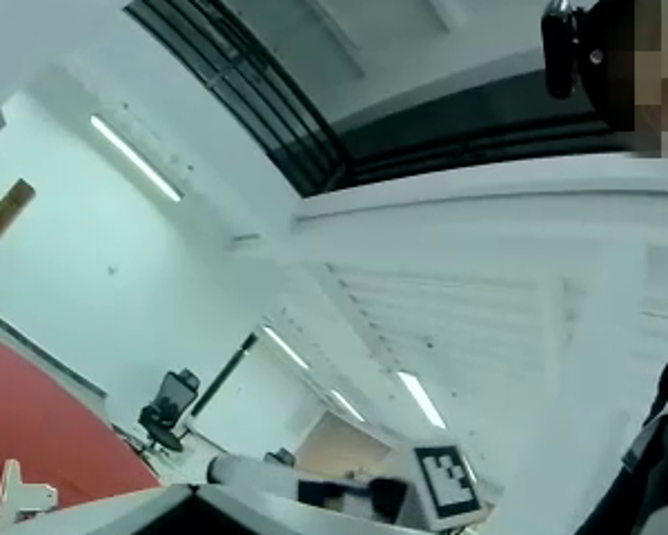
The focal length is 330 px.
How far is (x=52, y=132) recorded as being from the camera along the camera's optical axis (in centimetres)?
268.2

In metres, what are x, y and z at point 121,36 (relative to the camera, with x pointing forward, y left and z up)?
(2.221, 1.520, 2.032)

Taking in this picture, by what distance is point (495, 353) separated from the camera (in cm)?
306.0

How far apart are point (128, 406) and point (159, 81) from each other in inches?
147.73

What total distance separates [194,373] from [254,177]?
2700 mm

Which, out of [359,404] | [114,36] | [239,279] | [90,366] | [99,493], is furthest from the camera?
[359,404]

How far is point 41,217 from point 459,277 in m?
3.953

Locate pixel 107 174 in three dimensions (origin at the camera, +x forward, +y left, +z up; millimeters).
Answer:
(3145, 2366, 1148)

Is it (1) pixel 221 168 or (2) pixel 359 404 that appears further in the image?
(2) pixel 359 404

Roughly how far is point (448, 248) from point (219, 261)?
2.845 m

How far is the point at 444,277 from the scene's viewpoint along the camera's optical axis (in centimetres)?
281.3

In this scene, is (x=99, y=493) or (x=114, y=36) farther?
(x=114, y=36)

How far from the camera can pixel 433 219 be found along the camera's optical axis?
7.583 feet

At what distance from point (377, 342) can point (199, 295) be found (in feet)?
7.436

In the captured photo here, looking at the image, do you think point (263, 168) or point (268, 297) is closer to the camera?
point (263, 168)

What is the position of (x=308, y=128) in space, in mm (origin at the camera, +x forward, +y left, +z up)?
(3685, 208, 1493)

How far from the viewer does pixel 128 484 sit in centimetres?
55.0

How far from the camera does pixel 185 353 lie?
3.966 meters

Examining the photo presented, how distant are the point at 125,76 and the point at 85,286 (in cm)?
225.0

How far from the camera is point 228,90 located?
125.47 inches

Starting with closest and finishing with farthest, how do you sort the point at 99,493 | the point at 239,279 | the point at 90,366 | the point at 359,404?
the point at 99,493, the point at 90,366, the point at 239,279, the point at 359,404

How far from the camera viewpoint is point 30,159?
8.285 ft

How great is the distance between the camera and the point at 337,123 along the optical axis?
5135 mm
